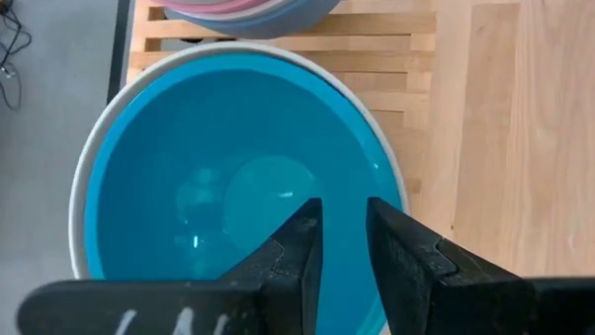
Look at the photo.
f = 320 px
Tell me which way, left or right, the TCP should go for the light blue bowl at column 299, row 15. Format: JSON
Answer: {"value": "left"}
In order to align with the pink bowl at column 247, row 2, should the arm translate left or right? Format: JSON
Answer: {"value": "left"}
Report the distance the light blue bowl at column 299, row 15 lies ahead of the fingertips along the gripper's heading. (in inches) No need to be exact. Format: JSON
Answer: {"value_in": 3}
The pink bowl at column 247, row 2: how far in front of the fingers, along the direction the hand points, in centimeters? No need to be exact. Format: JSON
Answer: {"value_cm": 6}
